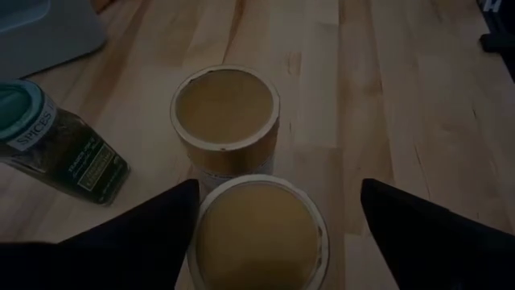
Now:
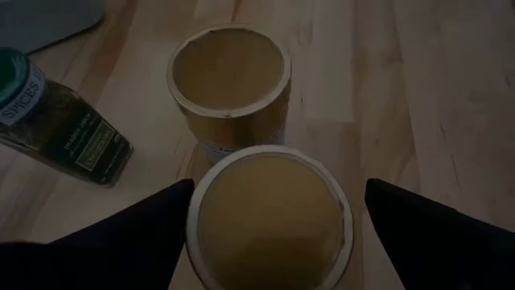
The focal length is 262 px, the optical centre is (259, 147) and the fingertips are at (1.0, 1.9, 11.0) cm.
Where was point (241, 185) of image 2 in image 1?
[235, 212]
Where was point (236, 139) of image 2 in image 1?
[231, 168]
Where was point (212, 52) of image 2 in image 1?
[210, 91]
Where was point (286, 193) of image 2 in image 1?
[273, 220]
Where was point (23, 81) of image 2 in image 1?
[38, 111]
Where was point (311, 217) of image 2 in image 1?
[293, 242]
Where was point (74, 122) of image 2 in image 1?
[79, 146]
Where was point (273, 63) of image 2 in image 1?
[264, 102]
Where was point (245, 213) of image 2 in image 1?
[238, 237]
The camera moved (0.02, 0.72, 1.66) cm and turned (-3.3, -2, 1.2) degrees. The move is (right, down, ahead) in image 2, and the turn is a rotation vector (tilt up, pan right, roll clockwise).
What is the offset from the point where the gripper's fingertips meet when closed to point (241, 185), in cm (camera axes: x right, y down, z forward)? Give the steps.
Match in image 1: (235, 212)
Lens distortion: small
With the camera's turn undone = (235, 212) rotated by (3.3, 2, -1.2) degrees = (246, 196)
Shift in y = 196 - 185 = 11 px
Pixels from centre = 196 - 147 = 49 px
Depth = (focal length * move down - pixels from centre * move ahead) / shift = (262 * 0.72 - 49 * 1.66) / 11 = (188.64 - 81.34) / 11 = 107.3 / 11 = 9.8 cm
Right of the camera = (x - centre x) * depth / focal length = (241 - 259) * 9.8 / 262 = -0.7 cm
Down from the camera = (y - centre y) * depth / focal length = (185 - 147) * 9.8 / 262 = 1.4 cm
Offset = (right, down, depth) - fingertips = (-0.7, 1.4, 9.8) - (1.0, 1.9, 11.0) = (-1.7, -0.5, -1.2) cm
Between the fingers? yes
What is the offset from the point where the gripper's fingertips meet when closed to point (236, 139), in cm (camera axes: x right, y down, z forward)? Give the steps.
Match in image 1: (231, 168)
Lens distortion: small
With the camera's turn undone = (231, 168) rotated by (3.3, 2, -1.2) degrees = (241, 153)
Shift in y = 153 - 139 = 14 px
Pixels from centre = 153 - 147 = 6 px
Depth = (focal length * move down - pixels from centre * move ahead) / shift = (262 * 0.72 - 6 * 1.66) / 14 = (188.64 - 9.96) / 14 = 178.68 / 14 = 12.8 cm
Right of the camera = (x - centre x) * depth / focal length = (236 - 259) * 12.8 / 262 = -1.1 cm
Down from the camera = (y - centre y) * depth / focal length = (139 - 147) * 12.8 / 262 = -0.4 cm
Offset = (right, down, depth) - fingertips = (-1.1, -0.4, 12.8) - (1.0, 1.9, 11.0) = (-2.1, -2.3, 1.8) cm
Between the fingers? no
